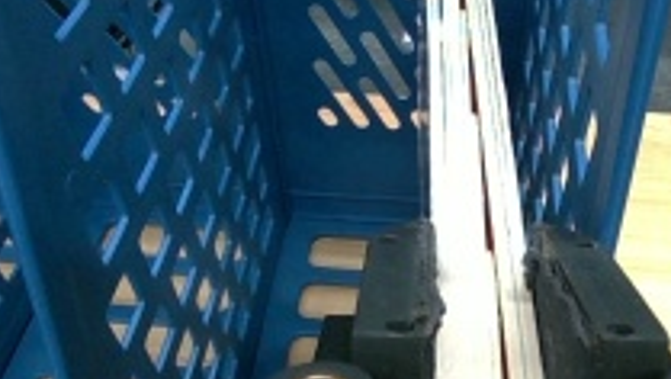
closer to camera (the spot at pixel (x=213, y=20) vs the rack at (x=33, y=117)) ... rack at (x=33, y=117)
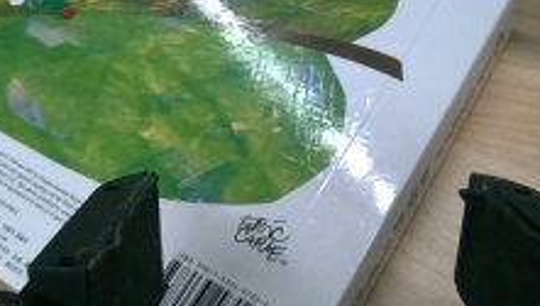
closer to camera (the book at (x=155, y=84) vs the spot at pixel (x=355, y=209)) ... spot at pixel (x=355, y=209)
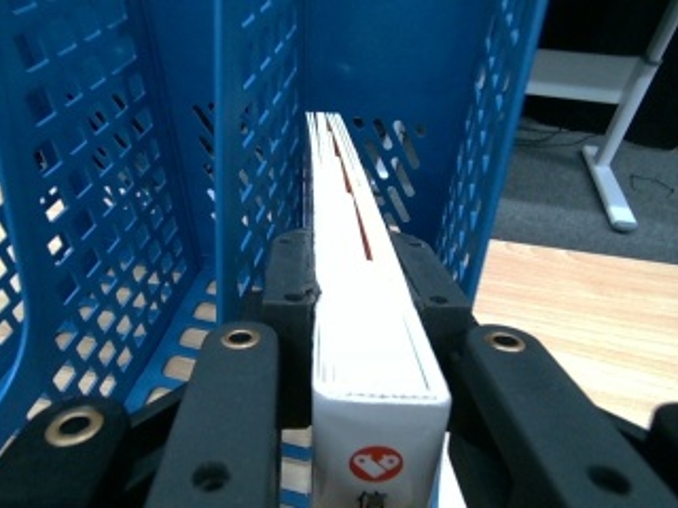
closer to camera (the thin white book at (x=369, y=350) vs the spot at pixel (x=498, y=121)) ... thin white book at (x=369, y=350)
